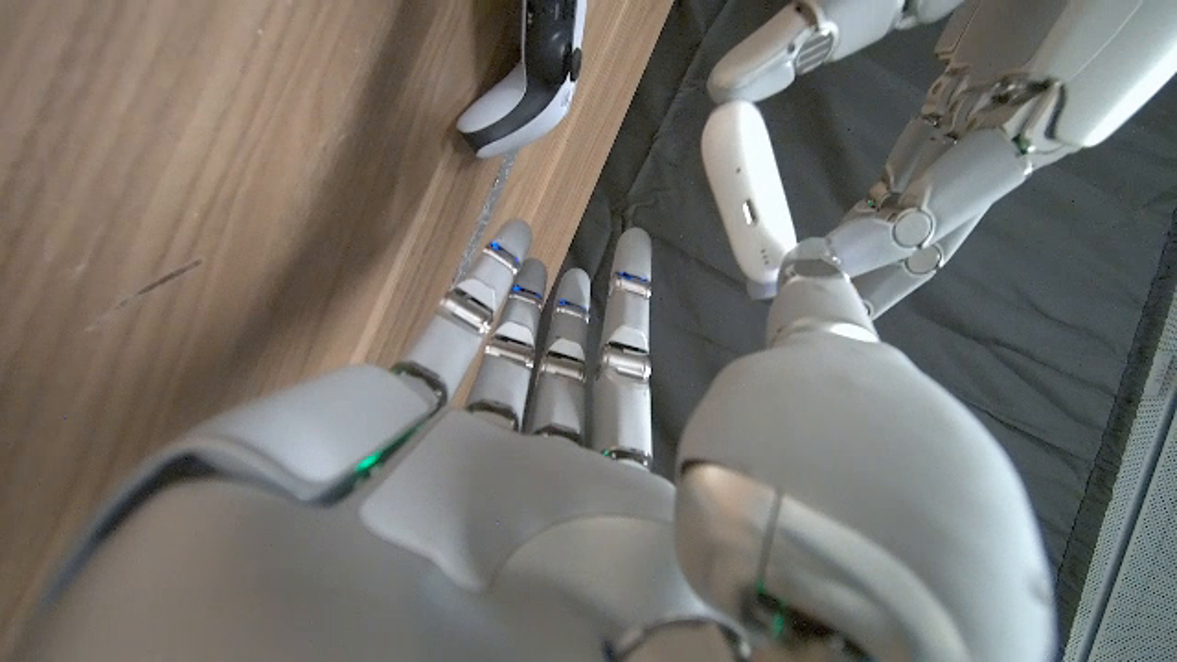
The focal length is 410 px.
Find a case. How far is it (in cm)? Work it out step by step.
Location: (745, 190)
Edges: (717, 209), (784, 191)
Apparent size = sqrt((784 - 717)**2 + (209 - 191)**2) = 69 px
Physical size ~ 2.2 cm
Depth = focal length * physical size / apparent size = 410 * 2.2 / 69 = 13.1 cm
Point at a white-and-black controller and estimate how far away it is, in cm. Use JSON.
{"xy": [528, 76], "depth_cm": 25.5}
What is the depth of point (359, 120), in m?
0.194
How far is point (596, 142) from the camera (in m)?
0.535
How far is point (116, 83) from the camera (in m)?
0.116
